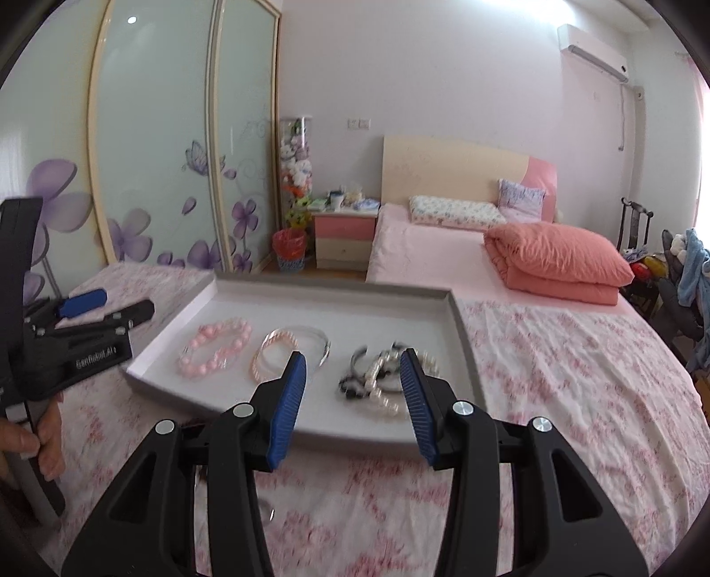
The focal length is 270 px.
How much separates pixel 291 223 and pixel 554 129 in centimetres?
236.1

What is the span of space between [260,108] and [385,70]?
0.986 metres

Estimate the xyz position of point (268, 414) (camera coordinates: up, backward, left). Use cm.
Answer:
(-3.9, -7.5, 2.6)

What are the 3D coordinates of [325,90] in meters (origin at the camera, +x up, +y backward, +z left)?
(1.543, -1.730, 0.227)

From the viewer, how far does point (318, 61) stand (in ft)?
5.274

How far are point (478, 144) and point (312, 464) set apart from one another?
2219mm

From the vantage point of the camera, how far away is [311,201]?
204.9 centimetres

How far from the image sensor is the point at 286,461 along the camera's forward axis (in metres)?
0.164

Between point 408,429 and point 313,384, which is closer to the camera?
point 408,429

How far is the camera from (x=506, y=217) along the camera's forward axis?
165.8cm

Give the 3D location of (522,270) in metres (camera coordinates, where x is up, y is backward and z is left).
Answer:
(0.072, -0.938, -0.663)

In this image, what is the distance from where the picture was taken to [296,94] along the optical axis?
5.791 feet

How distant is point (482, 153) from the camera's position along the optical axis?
1736 millimetres

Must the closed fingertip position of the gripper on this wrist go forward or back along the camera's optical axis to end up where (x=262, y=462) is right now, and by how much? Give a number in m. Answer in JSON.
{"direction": "back", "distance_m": 0.069}

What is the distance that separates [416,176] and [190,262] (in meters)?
1.633

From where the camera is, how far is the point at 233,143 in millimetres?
1424

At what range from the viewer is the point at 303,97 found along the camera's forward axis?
1.774m

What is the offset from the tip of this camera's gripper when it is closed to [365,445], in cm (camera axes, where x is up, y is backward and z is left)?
(-6.6, -2.7, -0.6)

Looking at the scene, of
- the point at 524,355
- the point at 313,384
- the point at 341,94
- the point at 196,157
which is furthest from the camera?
the point at 341,94

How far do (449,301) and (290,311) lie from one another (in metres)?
0.192

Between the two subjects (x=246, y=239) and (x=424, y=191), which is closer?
(x=246, y=239)

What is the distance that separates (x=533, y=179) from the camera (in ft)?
5.634

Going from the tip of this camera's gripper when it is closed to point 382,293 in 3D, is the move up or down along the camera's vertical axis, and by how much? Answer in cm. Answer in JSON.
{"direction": "up", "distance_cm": 3.0}

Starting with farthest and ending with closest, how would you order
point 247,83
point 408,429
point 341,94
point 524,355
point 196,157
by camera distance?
point 341,94 > point 247,83 > point 196,157 > point 524,355 > point 408,429

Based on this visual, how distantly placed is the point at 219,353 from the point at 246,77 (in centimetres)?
192.5

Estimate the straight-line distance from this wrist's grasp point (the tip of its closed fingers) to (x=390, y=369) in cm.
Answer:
12.3

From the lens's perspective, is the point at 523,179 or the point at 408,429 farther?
the point at 523,179
